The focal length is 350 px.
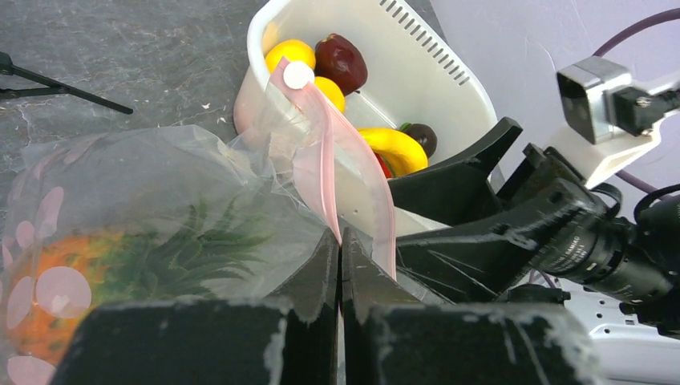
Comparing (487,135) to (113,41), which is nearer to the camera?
(487,135)

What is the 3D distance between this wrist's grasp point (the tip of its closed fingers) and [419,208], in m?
0.157

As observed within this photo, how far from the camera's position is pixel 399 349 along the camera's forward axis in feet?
0.101

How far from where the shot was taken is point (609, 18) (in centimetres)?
60.6

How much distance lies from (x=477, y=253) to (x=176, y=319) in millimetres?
201

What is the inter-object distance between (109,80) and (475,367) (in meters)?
0.458

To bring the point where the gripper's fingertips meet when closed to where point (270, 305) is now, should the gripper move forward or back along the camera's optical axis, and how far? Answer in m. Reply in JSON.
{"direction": "back", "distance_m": 0.115}

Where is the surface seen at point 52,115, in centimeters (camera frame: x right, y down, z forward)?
(-28.6, -7.7, 33.5)

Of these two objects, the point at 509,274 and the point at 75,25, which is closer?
the point at 509,274

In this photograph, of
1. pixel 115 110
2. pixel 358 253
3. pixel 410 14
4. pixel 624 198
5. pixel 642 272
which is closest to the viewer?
pixel 358 253

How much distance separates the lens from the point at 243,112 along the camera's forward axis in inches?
15.30

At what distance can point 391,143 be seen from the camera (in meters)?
0.470

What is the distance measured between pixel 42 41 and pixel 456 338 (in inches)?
18.95

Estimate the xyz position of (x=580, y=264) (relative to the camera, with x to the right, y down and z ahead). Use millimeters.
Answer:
(153, 46, 224)

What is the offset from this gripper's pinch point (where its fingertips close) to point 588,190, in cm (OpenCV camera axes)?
(13.7, -2.0, 4.1)

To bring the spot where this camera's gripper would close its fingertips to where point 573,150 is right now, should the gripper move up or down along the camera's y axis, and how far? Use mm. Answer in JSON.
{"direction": "up", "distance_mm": 46}

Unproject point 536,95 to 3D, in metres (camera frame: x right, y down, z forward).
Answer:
(0.397, -0.206, 0.718)

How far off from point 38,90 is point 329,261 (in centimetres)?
38.3

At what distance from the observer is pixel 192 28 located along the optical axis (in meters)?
0.451

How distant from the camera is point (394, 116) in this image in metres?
0.594

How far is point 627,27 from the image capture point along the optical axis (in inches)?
23.05

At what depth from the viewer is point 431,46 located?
495 millimetres

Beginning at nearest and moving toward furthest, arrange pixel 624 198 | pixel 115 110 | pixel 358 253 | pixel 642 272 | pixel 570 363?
pixel 570 363 < pixel 358 253 < pixel 642 272 < pixel 115 110 < pixel 624 198

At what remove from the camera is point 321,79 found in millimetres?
467

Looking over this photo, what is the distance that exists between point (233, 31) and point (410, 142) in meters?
0.293

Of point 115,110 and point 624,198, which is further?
point 624,198

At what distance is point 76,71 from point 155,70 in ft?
0.250
